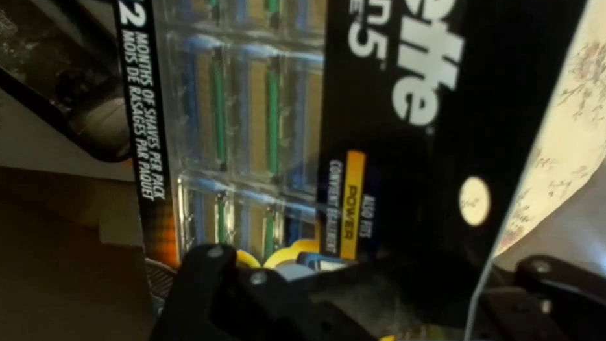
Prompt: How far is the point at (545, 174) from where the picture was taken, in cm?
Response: 53.4 cm

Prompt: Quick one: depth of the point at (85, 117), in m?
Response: 0.276 m

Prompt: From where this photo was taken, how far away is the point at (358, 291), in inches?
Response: 4.7 in

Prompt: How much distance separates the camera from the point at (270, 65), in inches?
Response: 4.7 in

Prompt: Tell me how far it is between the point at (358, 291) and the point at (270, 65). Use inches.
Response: 2.4 in

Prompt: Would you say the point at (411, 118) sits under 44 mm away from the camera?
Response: no

